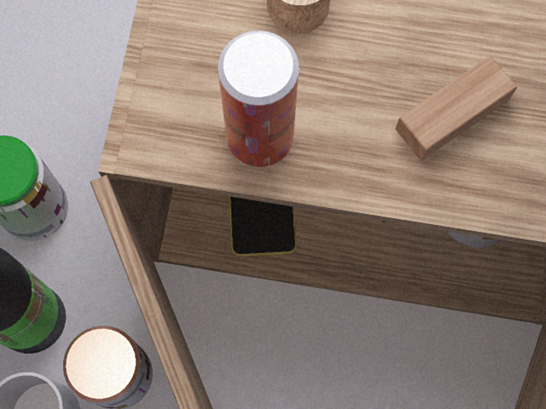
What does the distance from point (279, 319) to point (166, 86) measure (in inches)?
14.02

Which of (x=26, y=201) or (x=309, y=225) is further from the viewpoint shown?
(x=309, y=225)

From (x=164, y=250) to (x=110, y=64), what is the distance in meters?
0.24

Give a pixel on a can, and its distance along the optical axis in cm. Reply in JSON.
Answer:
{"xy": [258, 96], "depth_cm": 59.0}

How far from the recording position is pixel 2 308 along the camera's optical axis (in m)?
0.81

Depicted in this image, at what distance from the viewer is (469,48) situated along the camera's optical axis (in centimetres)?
74.8

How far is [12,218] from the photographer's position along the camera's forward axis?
36.56 inches

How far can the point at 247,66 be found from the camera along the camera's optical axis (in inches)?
23.46

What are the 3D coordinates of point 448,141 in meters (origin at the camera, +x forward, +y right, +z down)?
(0.722, 0.138, -0.049)

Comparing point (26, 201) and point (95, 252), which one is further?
point (95, 252)

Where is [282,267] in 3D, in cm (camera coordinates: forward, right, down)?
(100.3, 1.1, 7.0)

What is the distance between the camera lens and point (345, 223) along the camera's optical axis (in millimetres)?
1018

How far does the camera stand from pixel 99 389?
2.853 ft

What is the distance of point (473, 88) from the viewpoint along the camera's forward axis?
70.9 centimetres

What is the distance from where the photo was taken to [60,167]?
104.8cm

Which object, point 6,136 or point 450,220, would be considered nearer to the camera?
point 450,220

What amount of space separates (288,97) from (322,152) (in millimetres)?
124

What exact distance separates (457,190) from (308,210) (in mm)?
326
